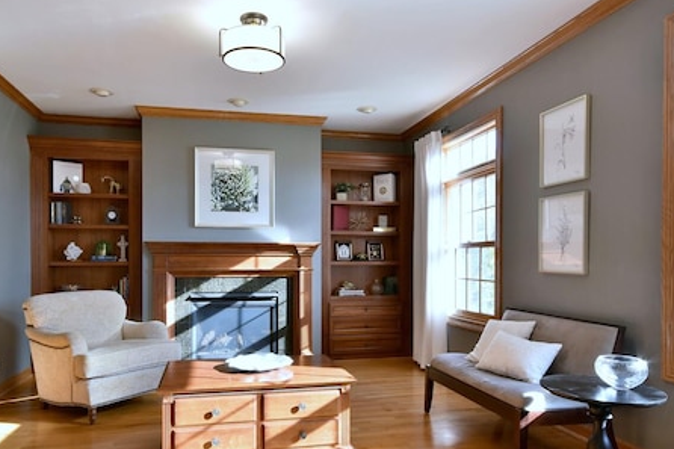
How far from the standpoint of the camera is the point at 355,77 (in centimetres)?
421

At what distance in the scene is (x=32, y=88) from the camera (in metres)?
4.24

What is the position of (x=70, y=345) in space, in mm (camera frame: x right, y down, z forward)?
(-1963, 887, 3272)

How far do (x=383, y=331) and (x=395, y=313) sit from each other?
26 centimetres

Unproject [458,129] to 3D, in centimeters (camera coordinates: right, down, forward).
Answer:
(119, -93, 482)

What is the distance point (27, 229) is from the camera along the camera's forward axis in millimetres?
4625

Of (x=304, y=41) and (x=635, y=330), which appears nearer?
(x=635, y=330)

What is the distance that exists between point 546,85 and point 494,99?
650 millimetres

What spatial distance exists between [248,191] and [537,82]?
9.46ft

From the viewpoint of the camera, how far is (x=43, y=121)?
501cm

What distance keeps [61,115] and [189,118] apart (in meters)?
1.42

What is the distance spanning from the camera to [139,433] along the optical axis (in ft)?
9.97

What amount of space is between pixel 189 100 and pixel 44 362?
2.71 m

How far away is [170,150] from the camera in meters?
4.91

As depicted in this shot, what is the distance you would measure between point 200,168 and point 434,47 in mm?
2613

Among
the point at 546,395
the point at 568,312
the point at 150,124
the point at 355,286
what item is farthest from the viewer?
the point at 355,286

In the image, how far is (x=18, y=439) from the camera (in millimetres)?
2880

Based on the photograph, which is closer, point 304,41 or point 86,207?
point 304,41

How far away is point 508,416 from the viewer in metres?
2.65

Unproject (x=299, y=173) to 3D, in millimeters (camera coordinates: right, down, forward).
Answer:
(-423, -558, 5254)

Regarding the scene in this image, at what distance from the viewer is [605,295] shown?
3.04 m

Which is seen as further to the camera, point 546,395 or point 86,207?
point 86,207

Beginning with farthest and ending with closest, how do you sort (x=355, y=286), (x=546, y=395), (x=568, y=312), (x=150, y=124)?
(x=355, y=286) > (x=150, y=124) > (x=568, y=312) > (x=546, y=395)
